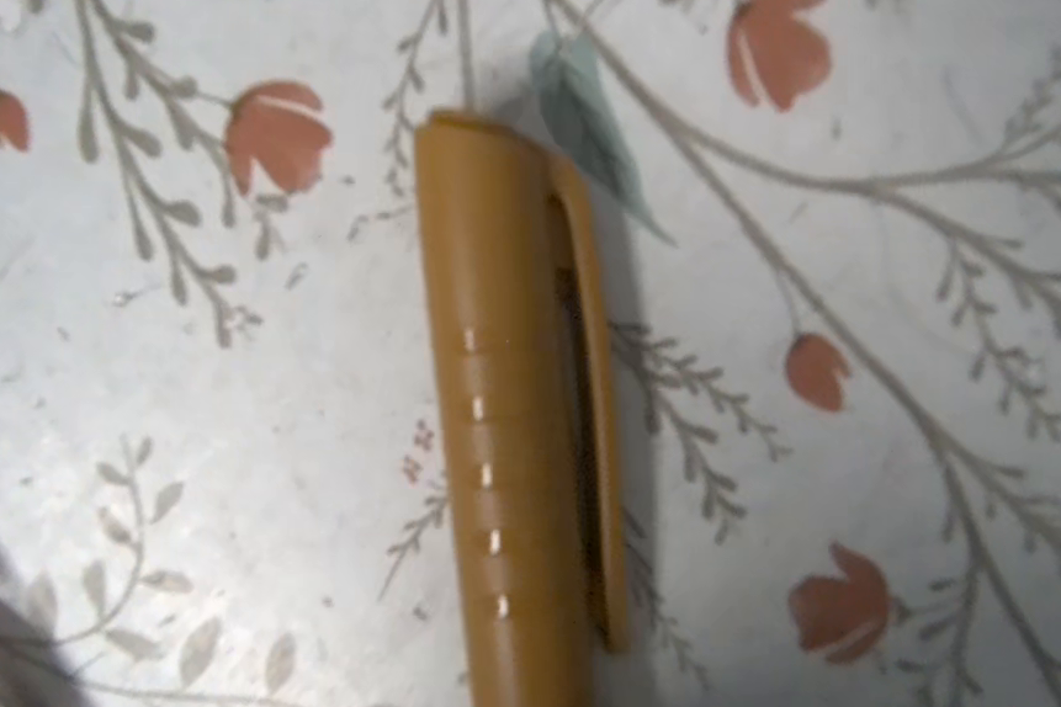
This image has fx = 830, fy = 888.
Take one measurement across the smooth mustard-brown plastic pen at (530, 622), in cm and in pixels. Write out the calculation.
Real size ~ 1.8 cm
Edge pixels: (464, 630), (625, 612)
Apparent size = sqrt((625 - 464)**2 + (630 - 612)**2) = 162 px
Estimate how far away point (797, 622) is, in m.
0.091
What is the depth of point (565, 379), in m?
0.088
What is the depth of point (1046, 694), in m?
0.090
